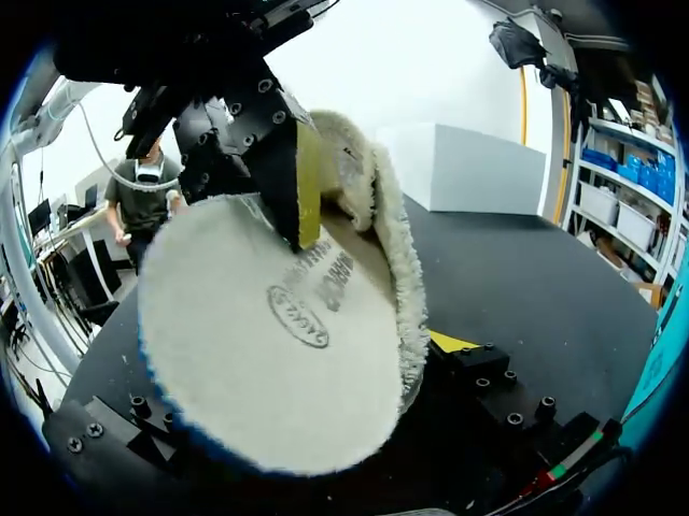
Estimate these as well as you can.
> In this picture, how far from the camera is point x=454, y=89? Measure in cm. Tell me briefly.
In this image, the depth of point x=454, y=89 is roughly 118.8 centimetres.
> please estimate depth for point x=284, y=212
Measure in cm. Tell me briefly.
The estimated depth of point x=284, y=212 from the camera is 6.8 centimetres.
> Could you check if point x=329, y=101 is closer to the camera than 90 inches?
yes
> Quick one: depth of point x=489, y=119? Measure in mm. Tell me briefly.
Point x=489, y=119 lies at roughly 1280 millimetres from the camera.
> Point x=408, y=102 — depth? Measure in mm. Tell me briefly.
The camera is separated from point x=408, y=102 by 1249 millimetres.
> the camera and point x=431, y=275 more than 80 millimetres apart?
yes
